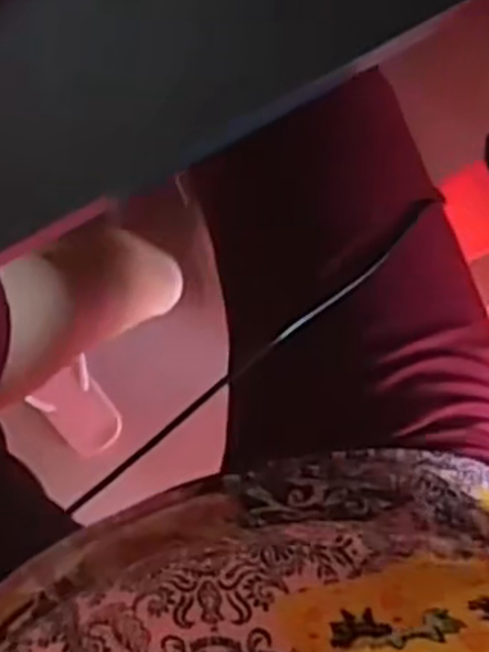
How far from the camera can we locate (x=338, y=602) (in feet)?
0.936

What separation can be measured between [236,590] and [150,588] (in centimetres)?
2.9

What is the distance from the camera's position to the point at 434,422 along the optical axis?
45.9 centimetres

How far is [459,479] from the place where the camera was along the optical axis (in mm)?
444

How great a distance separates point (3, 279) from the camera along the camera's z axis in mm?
491

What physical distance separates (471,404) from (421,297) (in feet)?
0.265

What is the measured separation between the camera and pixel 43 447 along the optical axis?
3.359 feet

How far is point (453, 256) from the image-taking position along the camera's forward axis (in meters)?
0.532

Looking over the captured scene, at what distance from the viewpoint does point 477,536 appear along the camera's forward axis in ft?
1.287

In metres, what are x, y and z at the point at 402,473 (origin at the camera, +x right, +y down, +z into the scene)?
(0.072, 0.068, 0.435)

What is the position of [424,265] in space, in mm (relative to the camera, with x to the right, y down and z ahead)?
(100, -34, 531)

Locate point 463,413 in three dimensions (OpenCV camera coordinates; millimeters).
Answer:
(106, 43, 465)

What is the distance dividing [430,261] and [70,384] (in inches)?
23.06

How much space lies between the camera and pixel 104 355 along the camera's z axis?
40.08 inches

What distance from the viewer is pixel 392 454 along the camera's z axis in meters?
0.453
